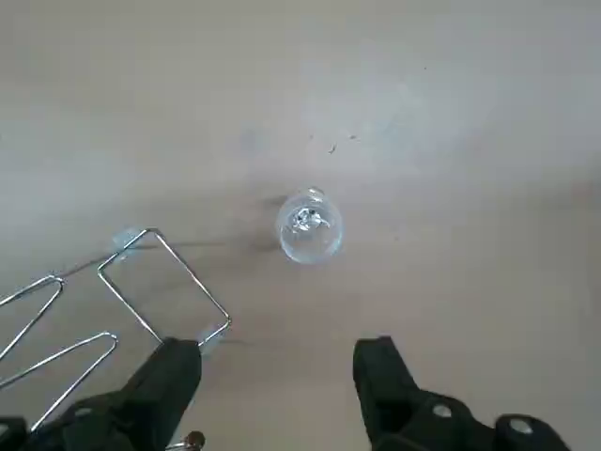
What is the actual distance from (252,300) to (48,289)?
328 millimetres

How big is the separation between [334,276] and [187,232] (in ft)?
0.792

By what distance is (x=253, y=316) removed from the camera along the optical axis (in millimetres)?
591

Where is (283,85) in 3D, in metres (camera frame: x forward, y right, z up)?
(0.526, -0.029, 0.208)

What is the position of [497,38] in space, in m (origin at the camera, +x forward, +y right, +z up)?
(0.515, 0.277, 0.273)

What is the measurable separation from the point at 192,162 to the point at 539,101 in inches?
20.56

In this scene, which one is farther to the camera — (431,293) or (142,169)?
(431,293)

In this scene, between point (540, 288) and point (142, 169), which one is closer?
point (142, 169)

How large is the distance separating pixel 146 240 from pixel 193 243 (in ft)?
0.241

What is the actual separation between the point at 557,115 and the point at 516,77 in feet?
0.281

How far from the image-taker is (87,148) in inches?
21.19

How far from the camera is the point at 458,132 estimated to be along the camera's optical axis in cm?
54.0

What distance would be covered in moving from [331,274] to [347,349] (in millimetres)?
133

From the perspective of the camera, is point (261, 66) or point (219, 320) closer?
point (261, 66)

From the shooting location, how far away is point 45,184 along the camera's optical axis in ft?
1.796

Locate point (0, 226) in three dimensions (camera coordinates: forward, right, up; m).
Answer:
(0.559, -0.470, 0.004)

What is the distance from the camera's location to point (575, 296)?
591mm

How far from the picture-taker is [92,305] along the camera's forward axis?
58.5 centimetres

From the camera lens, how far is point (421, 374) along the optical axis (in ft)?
2.020

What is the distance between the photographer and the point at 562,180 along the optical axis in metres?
0.555

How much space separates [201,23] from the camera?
50.8 centimetres
